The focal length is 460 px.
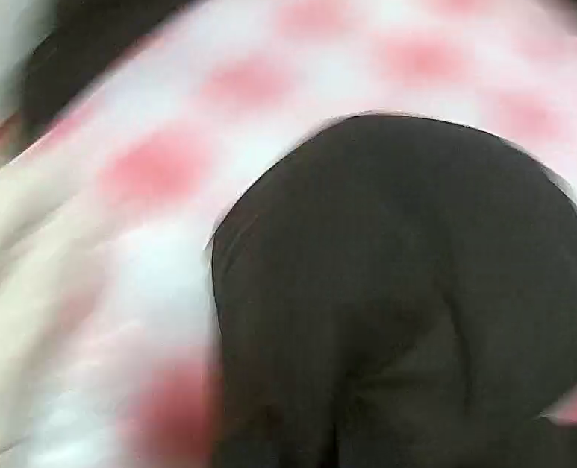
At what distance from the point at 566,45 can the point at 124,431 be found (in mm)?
576

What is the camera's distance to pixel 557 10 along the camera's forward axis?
1.593ft

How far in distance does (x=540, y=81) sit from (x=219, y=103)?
1.003 feet

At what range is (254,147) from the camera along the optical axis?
0.334 metres

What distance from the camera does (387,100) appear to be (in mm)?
360

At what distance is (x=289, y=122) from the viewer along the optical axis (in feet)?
1.142

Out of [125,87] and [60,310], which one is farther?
[125,87]

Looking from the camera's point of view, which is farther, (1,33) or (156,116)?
(1,33)

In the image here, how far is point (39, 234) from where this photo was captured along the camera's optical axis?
0.254 meters

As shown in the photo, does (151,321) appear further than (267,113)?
No

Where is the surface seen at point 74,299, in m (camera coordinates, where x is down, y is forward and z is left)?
(0.036, 0.248, 0.125)

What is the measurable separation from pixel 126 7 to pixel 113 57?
82mm

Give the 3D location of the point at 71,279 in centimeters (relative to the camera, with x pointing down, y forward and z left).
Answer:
(2.4, 25.4, 12.9)

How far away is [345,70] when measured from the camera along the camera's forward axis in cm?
37.7

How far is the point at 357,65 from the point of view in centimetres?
38.0

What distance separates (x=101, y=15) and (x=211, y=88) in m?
0.182

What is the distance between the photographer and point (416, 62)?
0.383 metres

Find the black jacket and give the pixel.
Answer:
(412,260)
